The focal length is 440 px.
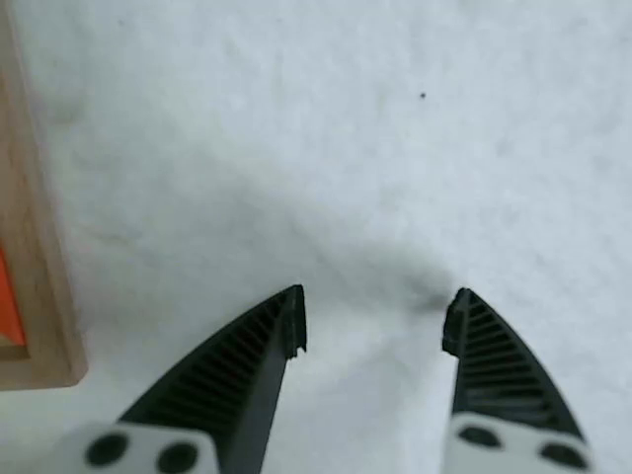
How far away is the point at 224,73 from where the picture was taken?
0.109 metres

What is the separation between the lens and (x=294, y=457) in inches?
5.63

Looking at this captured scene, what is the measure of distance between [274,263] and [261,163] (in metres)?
0.028

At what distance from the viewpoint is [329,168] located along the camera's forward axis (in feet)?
0.384

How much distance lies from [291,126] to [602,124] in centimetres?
8.2

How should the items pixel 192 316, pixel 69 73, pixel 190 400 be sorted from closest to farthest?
pixel 190 400 → pixel 69 73 → pixel 192 316

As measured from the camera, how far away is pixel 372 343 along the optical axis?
0.133 meters

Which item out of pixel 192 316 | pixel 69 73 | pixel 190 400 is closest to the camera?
pixel 190 400

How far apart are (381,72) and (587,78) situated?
53mm

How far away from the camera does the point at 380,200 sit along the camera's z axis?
0.396 ft

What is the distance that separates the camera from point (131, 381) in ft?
0.433

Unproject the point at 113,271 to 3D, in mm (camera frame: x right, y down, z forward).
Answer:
(-58, 9, 122)

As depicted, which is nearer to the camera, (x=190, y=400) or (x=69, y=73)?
(x=190, y=400)

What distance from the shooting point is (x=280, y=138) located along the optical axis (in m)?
0.114

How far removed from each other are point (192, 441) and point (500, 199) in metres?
0.096

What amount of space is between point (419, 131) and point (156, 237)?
75 mm

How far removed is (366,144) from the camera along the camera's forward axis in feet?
0.381

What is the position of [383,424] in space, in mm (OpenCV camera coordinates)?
(18, 59, 141)

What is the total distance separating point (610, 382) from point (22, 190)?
176 millimetres

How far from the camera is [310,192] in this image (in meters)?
0.119

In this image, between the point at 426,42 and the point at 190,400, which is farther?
the point at 426,42

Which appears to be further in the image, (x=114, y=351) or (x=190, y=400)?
(x=114, y=351)

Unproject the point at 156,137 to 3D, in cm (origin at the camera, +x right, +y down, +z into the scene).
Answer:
(-4.2, -2.5, 11.2)
